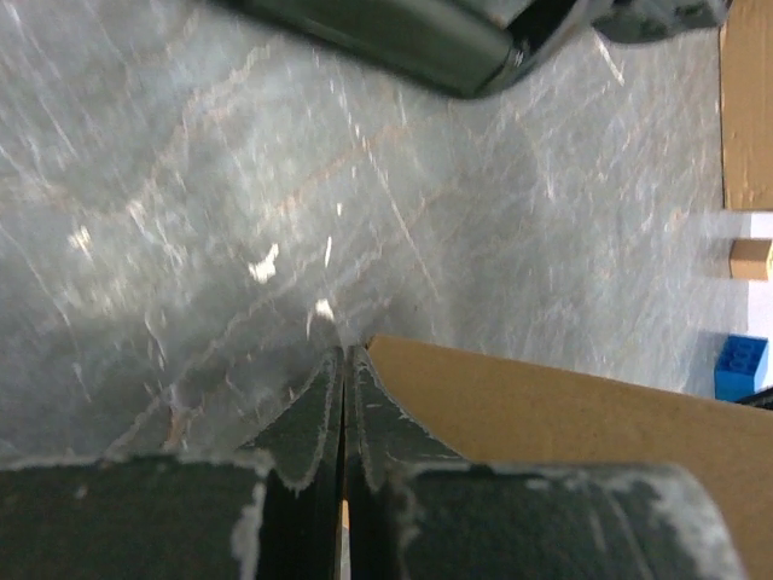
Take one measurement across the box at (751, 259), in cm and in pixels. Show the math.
Actual size ≈ 4.0 cm
Opposite edges: (750, 280), (753, 239)
Apparent size = √((753 − 750)² + (280 − 239)²) = 41 px
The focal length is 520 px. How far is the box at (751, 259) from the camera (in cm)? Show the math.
Distance from the camera = focal length × actual size / apparent size = 520 × 4.0 / 41 = 50.7 cm
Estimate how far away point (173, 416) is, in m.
0.126
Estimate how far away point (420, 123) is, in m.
0.177
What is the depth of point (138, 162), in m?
0.115
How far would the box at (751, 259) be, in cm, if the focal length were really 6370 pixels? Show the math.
Distance from the camera = focal length × actual size / apparent size = 6370 × 4.0 / 41 = 621.5 cm
